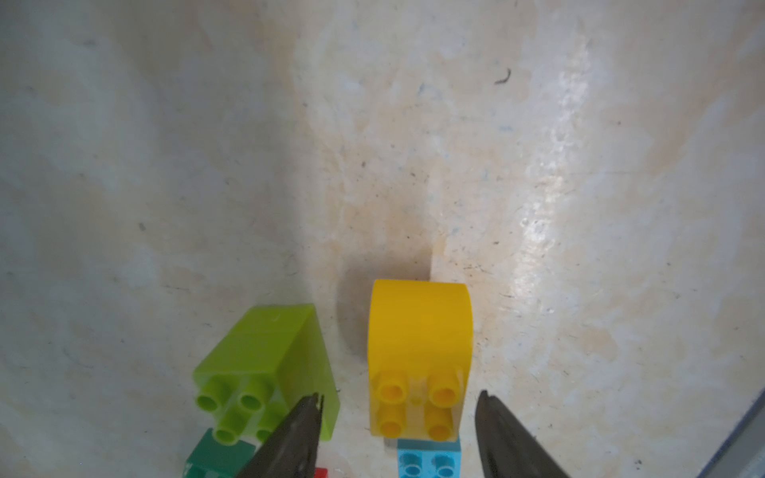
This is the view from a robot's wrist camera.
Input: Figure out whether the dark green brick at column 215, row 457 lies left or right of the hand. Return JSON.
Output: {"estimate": "left"}
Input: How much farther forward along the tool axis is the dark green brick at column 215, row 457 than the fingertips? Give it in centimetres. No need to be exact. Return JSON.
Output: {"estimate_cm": 3}
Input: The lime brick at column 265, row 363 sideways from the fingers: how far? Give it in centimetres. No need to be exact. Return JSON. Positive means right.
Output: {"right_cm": -4}
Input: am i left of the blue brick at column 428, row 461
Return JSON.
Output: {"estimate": true}
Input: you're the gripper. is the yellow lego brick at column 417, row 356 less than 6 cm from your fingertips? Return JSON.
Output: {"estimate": true}
